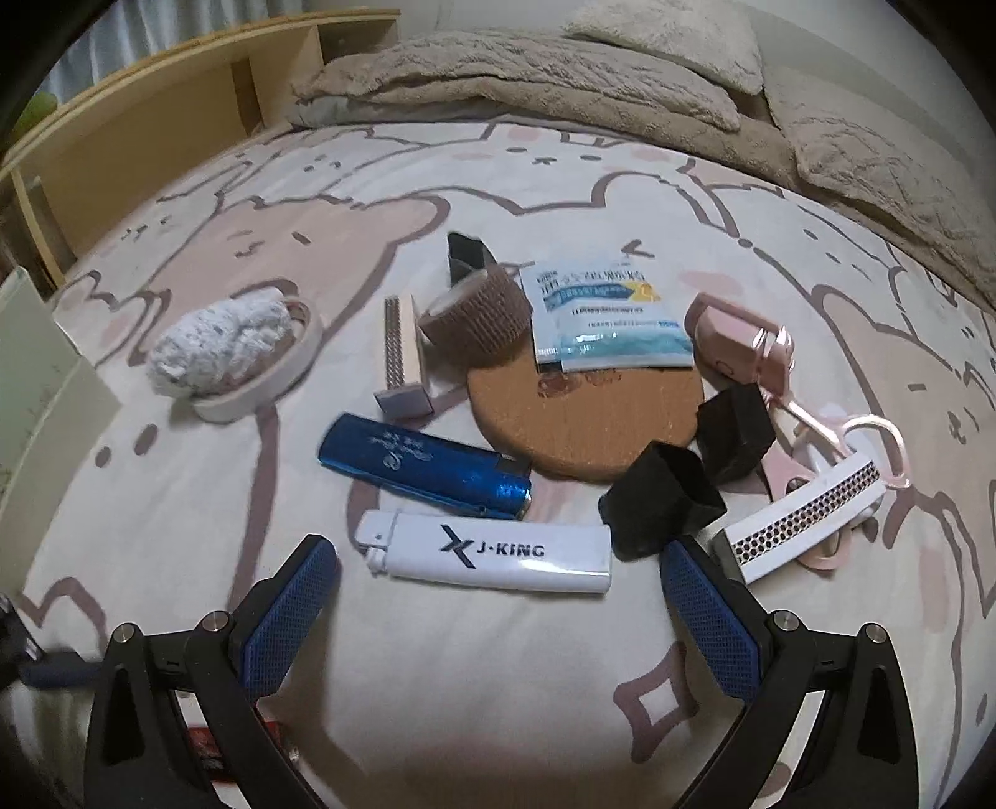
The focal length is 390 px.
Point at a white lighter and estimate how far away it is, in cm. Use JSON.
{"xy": [536, 561], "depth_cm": 10.3}
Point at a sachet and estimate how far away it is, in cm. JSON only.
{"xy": [605, 317], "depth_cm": 15.2}
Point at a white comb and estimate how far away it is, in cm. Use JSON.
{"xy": [809, 511], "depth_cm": 8.8}
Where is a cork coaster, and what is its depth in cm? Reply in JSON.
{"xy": [578, 423], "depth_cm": 13.3}
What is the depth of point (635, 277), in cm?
17.7
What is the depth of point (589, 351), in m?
0.146
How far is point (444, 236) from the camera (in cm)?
24.0
